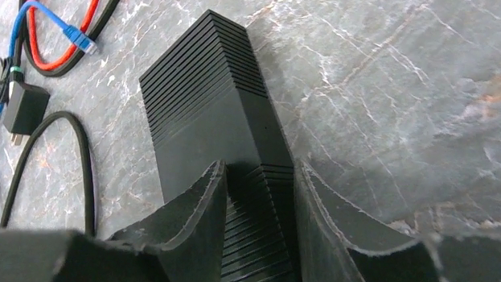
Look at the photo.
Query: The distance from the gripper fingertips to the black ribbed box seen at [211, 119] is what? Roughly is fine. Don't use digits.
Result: Four centimetres
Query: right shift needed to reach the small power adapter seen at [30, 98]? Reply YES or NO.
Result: NO
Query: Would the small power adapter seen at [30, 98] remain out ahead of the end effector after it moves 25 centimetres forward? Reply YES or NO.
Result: NO
